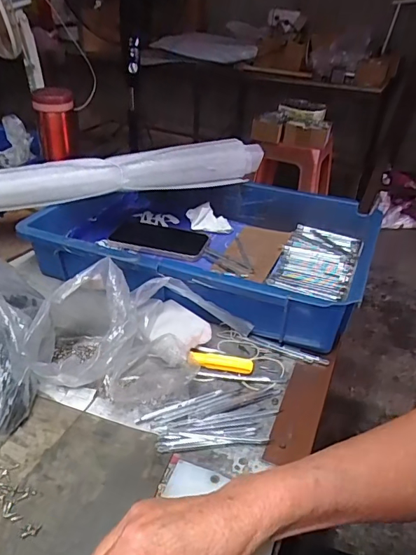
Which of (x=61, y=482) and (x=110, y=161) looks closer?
(x=61, y=482)

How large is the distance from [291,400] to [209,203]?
38.0 cm

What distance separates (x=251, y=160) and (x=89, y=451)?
0.477m

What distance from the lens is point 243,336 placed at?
51.9 cm

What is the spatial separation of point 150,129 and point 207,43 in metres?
0.730

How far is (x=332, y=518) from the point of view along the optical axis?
29.5 centimetres

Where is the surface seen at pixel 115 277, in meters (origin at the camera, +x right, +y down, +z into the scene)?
(-0.094, 0.000, 0.454)

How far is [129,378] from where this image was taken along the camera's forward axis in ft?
1.510

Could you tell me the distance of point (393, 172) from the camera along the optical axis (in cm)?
186.3

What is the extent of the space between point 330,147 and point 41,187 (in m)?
1.179

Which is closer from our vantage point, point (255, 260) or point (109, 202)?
point (255, 260)

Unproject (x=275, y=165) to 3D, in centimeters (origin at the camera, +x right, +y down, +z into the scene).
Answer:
(23.7, -39.2, 162.2)

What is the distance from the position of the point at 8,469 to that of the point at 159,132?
7.261 ft

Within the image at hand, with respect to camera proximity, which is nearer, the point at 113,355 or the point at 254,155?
the point at 113,355

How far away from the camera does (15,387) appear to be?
395mm

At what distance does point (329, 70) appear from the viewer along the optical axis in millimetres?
1517

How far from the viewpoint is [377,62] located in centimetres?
153.1

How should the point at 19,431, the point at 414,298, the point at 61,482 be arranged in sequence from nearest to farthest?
the point at 61,482
the point at 19,431
the point at 414,298

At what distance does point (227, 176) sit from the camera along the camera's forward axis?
2.258ft

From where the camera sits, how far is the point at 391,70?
1.511 m

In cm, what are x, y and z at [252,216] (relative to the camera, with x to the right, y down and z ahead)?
(7.0, -9.6, 72.0)

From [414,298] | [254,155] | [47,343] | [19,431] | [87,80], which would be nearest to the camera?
[19,431]

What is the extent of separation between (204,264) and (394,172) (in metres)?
1.493
